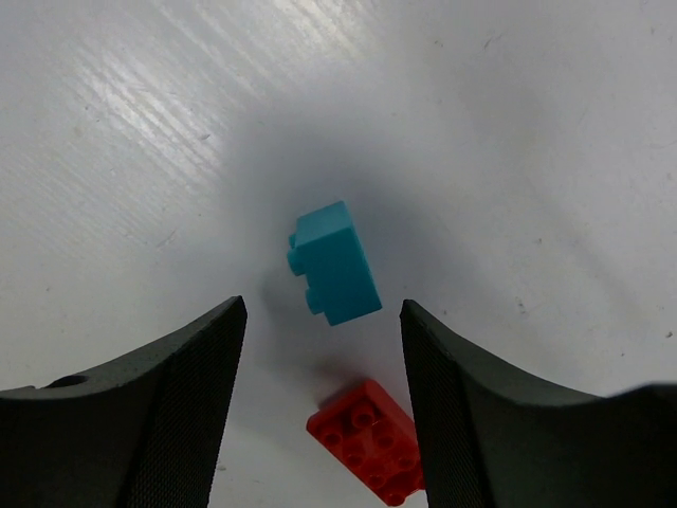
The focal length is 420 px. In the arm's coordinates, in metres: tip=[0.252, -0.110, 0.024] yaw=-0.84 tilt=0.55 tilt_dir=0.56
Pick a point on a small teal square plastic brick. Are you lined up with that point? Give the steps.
Small teal square plastic brick: at (325, 253)
Where the gripper would land: (320, 305)
Gap right in the image ≈ 0.001 m
Gap up in the image ≈ 0.025 m
Image right, in the arm's axes = (cos(yaw), sin(yaw)) = (cos(-0.84), sin(-0.84)) = (0.667, -0.745)
Image up, in the arm's axes = (-sin(yaw), cos(yaw)) = (0.745, 0.667)
Move = gap right × image right + gap up × image up = 0.001 × (0.667, -0.745) + 0.025 × (0.745, 0.667) = (0.019, 0.016) m
New position = tip + move = (0.252, -0.110) + (0.019, 0.016) = (0.271, -0.094) m
Distance to move = √(0.019² + 0.016²) = 0.025 m
Lined up (within 0.02 m)? 0.025 ≥ 0.02, so no
